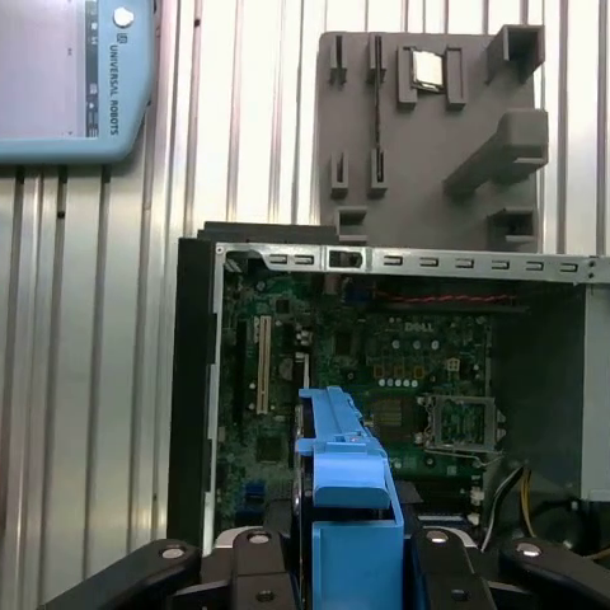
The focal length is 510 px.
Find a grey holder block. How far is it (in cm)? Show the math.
Position in the image: (516, 47)
Opposite edges: (487, 54), (544, 54)
Size in pixels = 544 - 487 = 57 px
Real size ≈ 5.0 cm
Distance = focal length * real size / size in pixels = 510 * 5.0 / 57 = 44.7 cm
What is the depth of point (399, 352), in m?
0.46
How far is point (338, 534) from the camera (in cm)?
11.6
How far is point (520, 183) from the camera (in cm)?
48.0
